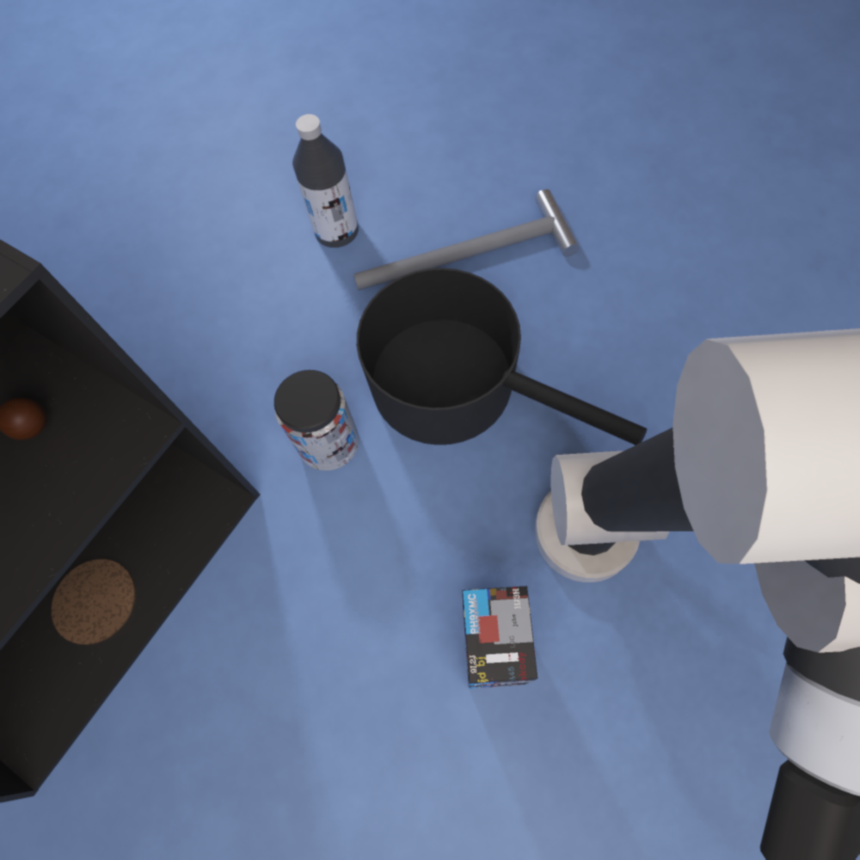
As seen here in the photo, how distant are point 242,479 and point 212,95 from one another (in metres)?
0.756

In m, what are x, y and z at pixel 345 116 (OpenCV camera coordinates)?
(-0.143, -0.530, 1.102)

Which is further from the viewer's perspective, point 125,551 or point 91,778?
point 125,551

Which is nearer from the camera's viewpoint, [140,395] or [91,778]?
[140,395]

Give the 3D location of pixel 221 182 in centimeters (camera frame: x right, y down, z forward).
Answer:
(-33.9, -40.1, 105.7)

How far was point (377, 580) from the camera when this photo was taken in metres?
0.790

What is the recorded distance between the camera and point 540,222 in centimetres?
96.0

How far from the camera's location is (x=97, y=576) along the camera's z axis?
0.798m

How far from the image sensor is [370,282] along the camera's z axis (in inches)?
37.09

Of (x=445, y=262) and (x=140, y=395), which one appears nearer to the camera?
(x=140, y=395)

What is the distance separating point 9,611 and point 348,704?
358 millimetres

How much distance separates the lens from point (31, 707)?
746mm

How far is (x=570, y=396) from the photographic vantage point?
734 mm

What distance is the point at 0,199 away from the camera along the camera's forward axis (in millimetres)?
1068

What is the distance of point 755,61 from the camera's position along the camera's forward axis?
3.621 ft

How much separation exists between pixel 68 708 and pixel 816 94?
139.7 centimetres

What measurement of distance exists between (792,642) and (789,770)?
0.210ft
